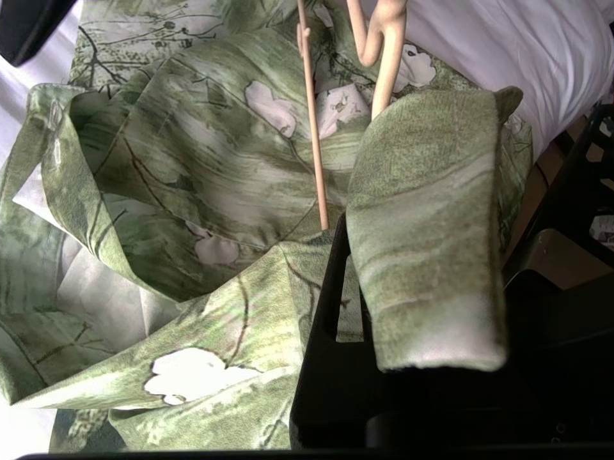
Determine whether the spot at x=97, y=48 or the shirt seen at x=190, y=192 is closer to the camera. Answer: Of the shirt seen at x=190, y=192 and the spot at x=97, y=48, the one nearer the lens is the shirt seen at x=190, y=192.
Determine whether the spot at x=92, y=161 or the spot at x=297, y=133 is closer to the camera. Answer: Of the spot at x=297, y=133 and the spot at x=92, y=161, the one nearer the lens is the spot at x=92, y=161.
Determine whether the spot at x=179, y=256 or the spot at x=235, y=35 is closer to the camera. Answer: Of the spot at x=235, y=35 and the spot at x=179, y=256, the one nearer the lens is the spot at x=179, y=256.
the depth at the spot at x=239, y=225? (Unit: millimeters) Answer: From the viewpoint of this photo, the spot at x=239, y=225 is 242 millimetres away.
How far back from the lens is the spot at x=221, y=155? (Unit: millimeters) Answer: Along the camera's viewing axis, the spot at x=221, y=155 is 257 millimetres out.
